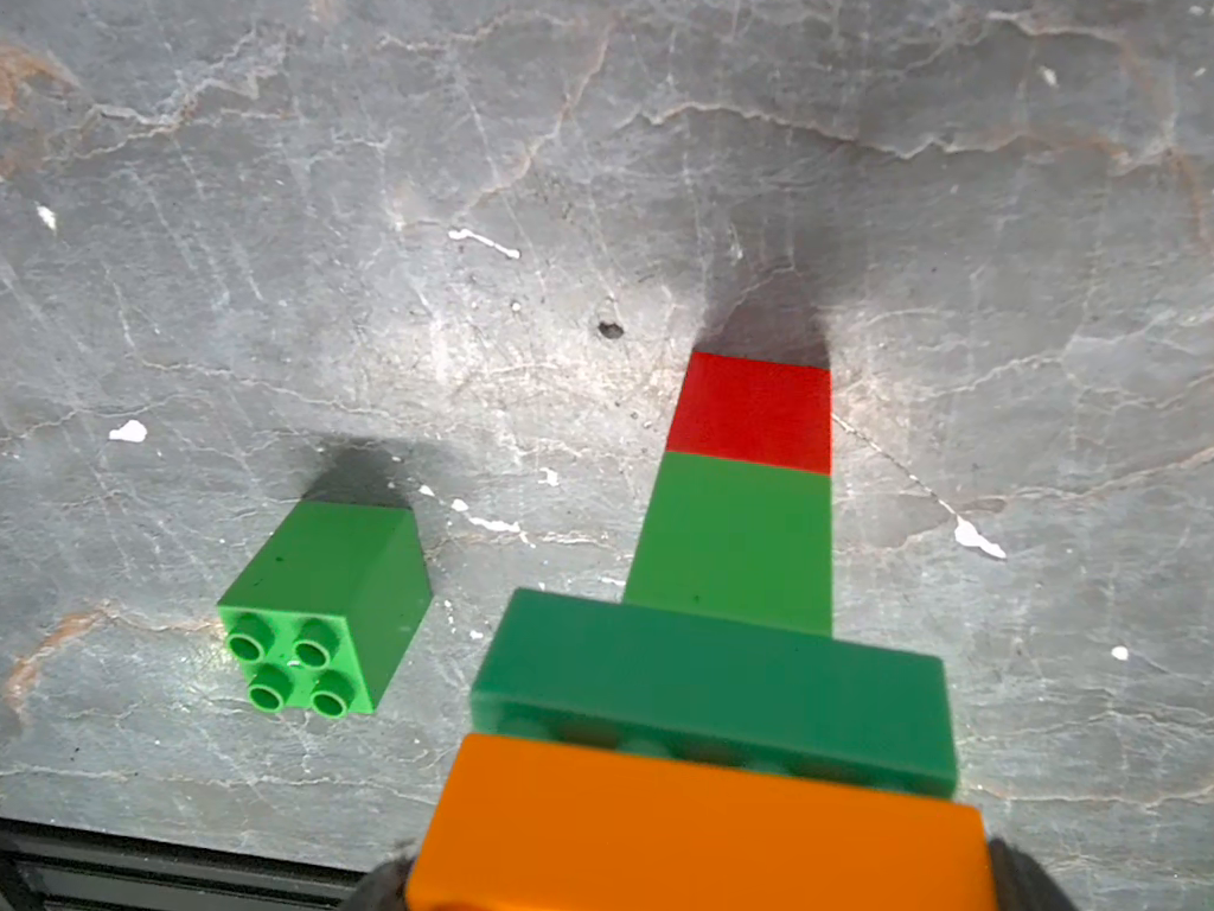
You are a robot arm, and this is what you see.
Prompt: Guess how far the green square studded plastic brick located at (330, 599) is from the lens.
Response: I'd say 19 cm.

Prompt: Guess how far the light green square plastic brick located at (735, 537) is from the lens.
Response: I'd say 14 cm.

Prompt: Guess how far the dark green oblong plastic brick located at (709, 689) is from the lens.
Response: I'd say 11 cm.

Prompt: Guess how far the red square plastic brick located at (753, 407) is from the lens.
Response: I'd say 17 cm.

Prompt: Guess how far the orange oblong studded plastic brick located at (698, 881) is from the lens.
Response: I'd say 9 cm.

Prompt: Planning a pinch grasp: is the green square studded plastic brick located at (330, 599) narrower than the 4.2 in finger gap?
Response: yes

